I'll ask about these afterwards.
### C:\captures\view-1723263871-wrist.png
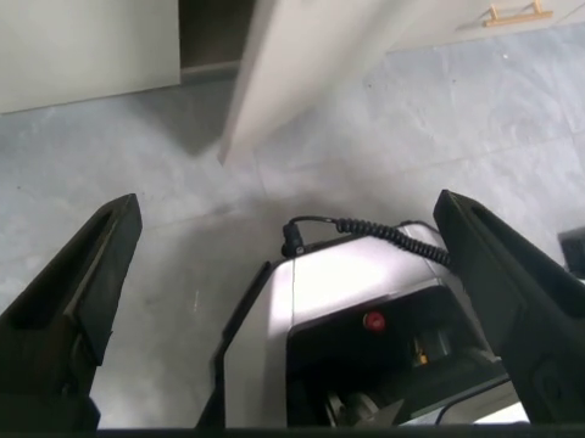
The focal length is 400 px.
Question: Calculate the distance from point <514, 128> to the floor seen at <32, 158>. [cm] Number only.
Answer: 105.2

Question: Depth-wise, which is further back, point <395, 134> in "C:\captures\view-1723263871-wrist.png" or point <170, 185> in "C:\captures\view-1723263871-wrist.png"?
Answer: point <395, 134> in "C:\captures\view-1723263871-wrist.png"

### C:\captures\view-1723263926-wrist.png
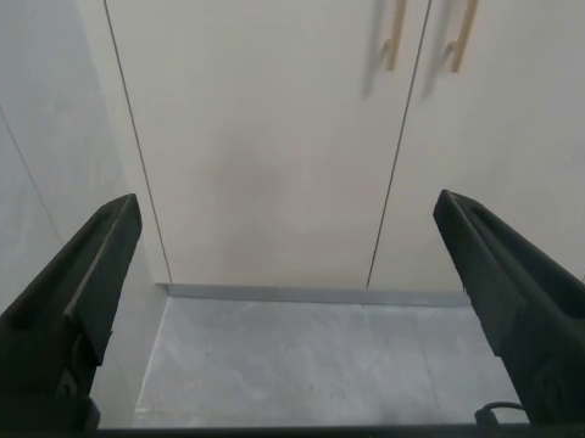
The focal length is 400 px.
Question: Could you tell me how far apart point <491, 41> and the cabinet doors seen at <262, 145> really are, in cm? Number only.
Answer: 33.1

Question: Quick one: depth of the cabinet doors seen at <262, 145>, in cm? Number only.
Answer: 59.6

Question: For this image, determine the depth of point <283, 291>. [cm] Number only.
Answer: 87.3

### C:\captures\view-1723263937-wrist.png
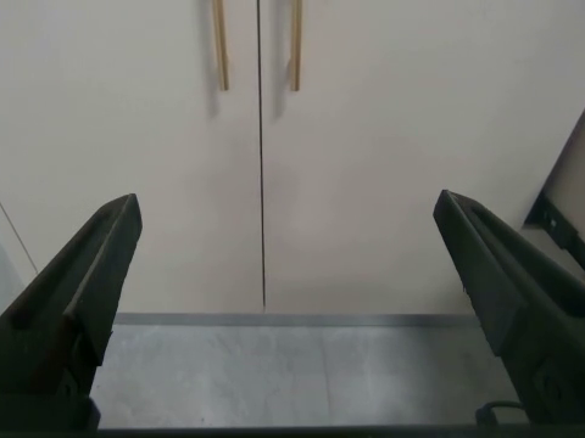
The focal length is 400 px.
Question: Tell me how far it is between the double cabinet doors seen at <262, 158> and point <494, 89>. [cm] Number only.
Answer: 29.7

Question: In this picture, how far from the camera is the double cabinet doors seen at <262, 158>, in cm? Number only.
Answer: 53.1

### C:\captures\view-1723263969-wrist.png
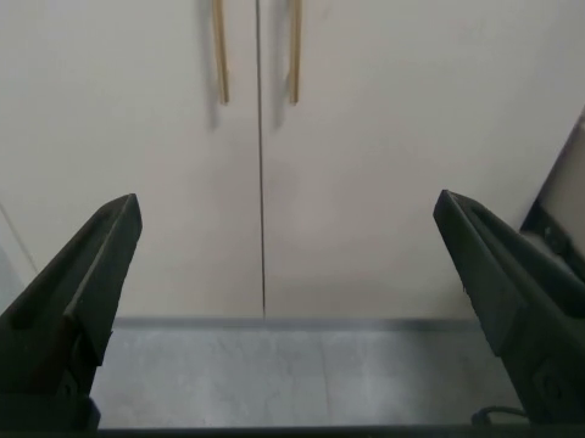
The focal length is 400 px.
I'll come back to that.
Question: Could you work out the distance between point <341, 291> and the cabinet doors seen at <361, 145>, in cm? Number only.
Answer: 29.5

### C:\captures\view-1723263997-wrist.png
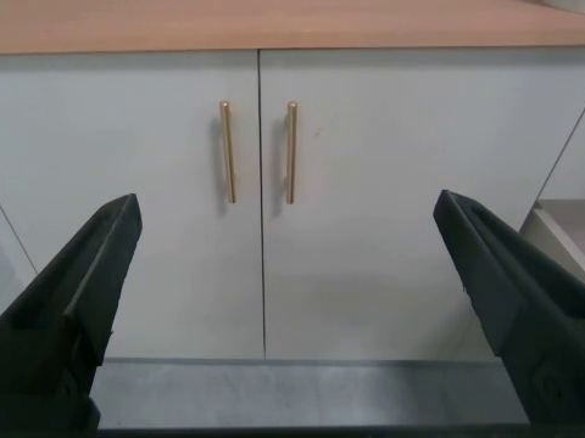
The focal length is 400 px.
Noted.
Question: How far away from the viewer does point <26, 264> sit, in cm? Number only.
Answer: 62.4

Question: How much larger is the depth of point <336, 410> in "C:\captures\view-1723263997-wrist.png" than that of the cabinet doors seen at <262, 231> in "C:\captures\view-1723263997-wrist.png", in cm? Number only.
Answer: 26.5

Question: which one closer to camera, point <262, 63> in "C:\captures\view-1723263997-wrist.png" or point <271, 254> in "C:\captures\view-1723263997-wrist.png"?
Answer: point <262, 63> in "C:\captures\view-1723263997-wrist.png"

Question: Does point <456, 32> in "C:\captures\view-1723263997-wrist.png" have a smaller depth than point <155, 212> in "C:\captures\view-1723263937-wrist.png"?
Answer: yes

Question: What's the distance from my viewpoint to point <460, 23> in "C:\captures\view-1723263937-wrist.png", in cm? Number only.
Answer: 44.2

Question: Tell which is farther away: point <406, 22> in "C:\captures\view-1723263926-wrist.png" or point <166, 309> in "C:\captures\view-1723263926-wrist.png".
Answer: point <166, 309> in "C:\captures\view-1723263926-wrist.png"

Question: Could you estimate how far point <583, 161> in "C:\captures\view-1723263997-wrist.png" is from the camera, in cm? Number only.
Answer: 57.1

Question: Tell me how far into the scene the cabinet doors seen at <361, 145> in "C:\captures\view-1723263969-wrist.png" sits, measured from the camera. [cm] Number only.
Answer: 52.9

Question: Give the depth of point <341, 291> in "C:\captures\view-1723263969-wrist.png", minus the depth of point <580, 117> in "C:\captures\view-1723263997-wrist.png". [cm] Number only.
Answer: 19.1

